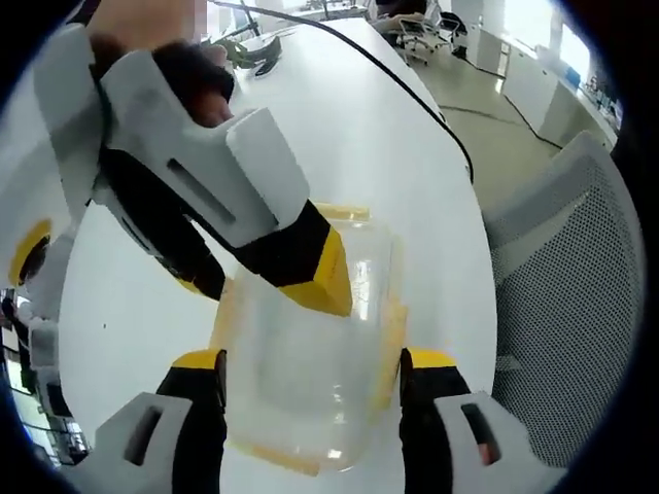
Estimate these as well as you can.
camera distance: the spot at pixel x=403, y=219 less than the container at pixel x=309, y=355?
No
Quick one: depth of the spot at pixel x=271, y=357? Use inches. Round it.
7
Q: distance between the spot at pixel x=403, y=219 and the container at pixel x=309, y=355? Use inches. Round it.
6
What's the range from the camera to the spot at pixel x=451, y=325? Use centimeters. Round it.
16
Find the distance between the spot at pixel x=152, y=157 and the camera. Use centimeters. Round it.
4
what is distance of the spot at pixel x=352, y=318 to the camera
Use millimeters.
183
